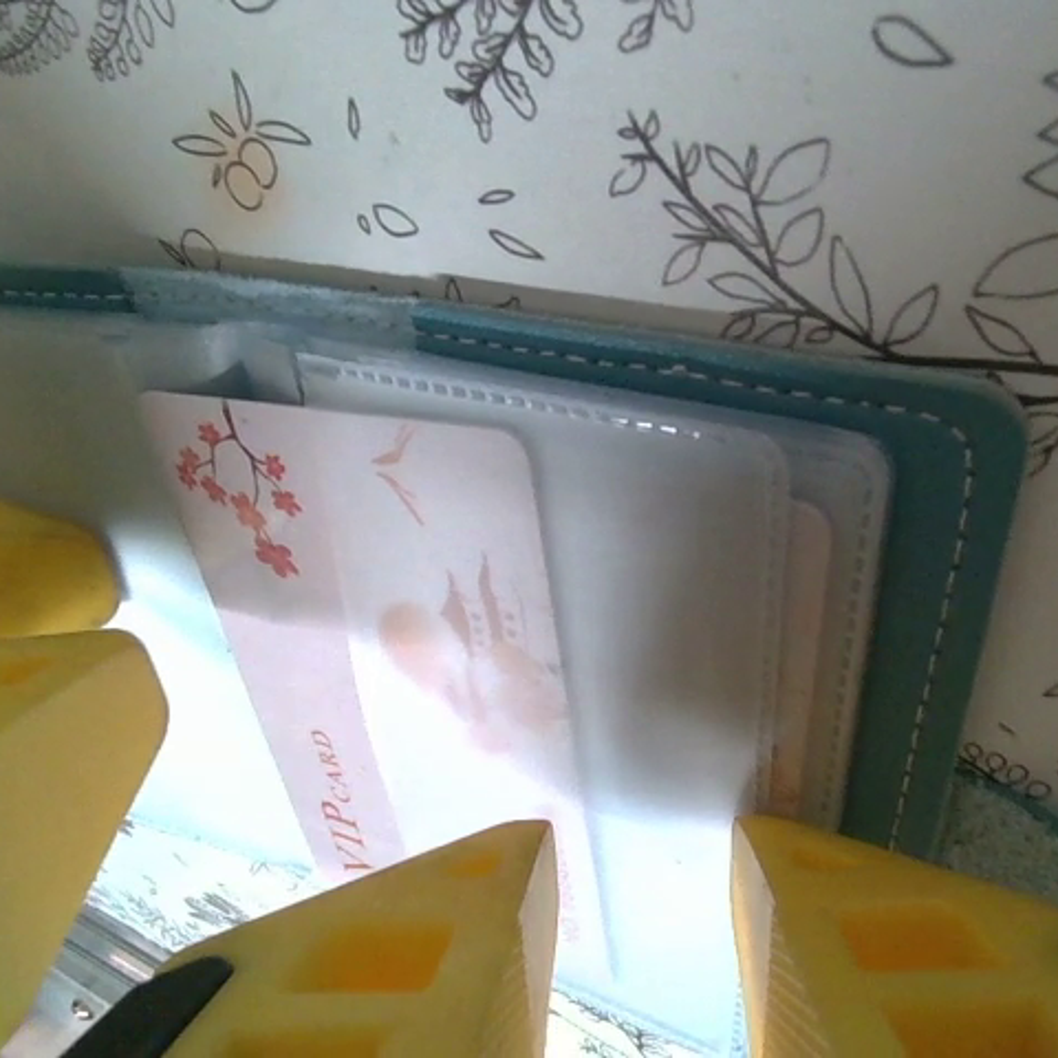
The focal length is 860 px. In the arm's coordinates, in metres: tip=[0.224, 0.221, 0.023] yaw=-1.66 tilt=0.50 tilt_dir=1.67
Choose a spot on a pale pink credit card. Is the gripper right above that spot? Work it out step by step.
Pale pink credit card: pixel (389, 640)
Going straight down, the gripper lands at: (671, 814)
Offset right in the image ≈ -0.035 m
Offset up in the image ≈ 0.015 m
Image right, in the arm's axes = (cos(yaw), sin(yaw)) = (cos(-1.66), sin(-1.66)) = (-0.089, -0.996)
Image up, in the arm's axes = (-sin(yaw), cos(yaw)) = (0.996, -0.089)
Move = offset right * image right + offset up * image up = -0.035 * (-0.089, -0.996) + 0.015 * (0.996, -0.089) = (0.018, 0.034) m
Target = tip + move = (0.224, 0.221) + (0.018, 0.034) = (0.242, 0.255) m
Distance to move = sqrt(0.018^2 + 0.034^2) = 0.038 m
Lined up (within 0.02 m)? 0.038 >= 0.02, so no
